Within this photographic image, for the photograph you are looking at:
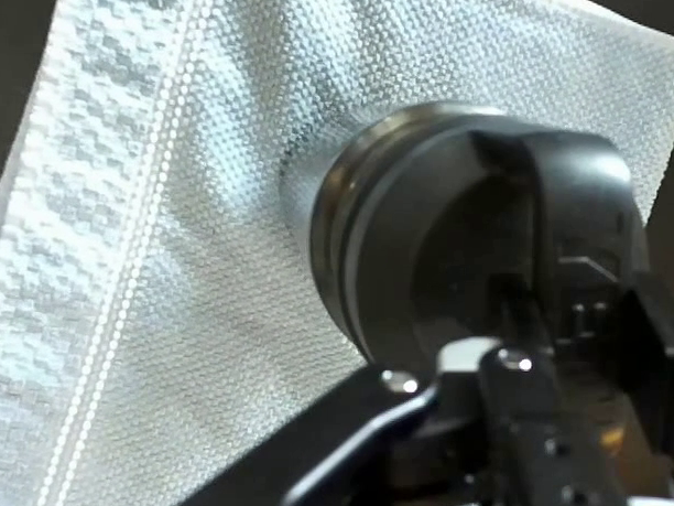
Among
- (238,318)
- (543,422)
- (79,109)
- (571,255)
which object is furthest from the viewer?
(238,318)

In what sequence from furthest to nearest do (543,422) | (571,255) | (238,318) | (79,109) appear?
(238,318) > (79,109) > (571,255) > (543,422)

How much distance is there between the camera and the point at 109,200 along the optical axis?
1.370ft

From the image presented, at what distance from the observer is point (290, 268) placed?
434mm

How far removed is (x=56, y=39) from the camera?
15.87 inches

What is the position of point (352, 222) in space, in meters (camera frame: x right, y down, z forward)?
(0.005, -0.008, 0.215)

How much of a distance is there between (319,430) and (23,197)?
1.116 ft

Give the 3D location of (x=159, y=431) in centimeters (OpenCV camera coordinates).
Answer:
(-9.3, 9.5, 44.3)

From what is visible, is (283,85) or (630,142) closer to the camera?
(283,85)

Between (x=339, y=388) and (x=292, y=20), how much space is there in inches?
12.82

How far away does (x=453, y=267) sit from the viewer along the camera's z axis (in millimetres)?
201

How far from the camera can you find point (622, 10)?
0.442 meters

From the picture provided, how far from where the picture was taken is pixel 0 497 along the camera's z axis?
436 mm

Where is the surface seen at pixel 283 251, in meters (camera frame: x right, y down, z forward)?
(-0.027, -0.001, 0.432)

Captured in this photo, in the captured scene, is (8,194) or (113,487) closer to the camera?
(8,194)

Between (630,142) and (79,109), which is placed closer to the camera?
(79,109)

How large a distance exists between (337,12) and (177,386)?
0.696 ft

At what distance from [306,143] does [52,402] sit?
18.5 cm

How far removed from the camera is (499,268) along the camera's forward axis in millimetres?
200

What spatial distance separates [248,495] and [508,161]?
122 mm

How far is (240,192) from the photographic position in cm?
42.5

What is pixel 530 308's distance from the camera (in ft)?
0.492

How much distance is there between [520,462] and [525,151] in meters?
0.104
